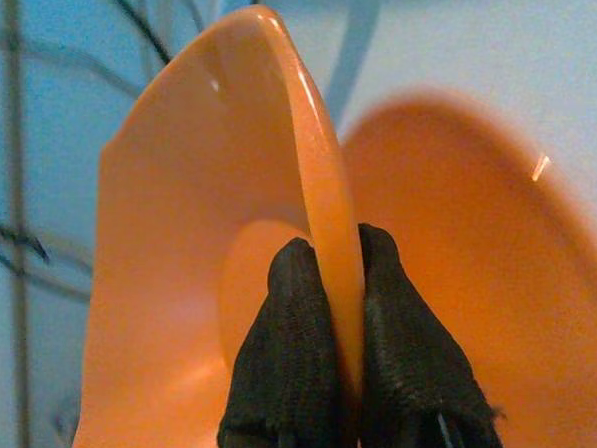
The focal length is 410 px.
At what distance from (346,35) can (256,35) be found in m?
0.147

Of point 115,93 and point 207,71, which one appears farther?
point 115,93

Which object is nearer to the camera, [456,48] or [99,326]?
[456,48]

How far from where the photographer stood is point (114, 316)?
8.76 inches

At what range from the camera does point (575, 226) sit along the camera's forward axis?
0.341 ft

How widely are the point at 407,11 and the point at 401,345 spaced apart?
6.76 inches

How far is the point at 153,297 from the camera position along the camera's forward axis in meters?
0.223

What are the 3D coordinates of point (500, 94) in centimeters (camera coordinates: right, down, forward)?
(6.7, -4.3, 13.1)

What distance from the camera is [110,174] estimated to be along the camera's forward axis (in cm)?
20.7

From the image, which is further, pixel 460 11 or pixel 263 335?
pixel 460 11

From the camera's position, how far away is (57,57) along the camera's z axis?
0.341 metres

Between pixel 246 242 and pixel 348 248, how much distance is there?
0.410 ft

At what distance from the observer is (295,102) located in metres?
0.080

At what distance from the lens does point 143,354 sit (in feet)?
0.727

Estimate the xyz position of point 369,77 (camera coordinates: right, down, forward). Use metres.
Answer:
(0.037, -0.075, 0.206)

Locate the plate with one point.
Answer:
(477,238)

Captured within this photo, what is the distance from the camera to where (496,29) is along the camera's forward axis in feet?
0.451

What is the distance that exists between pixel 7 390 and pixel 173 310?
0.364 m
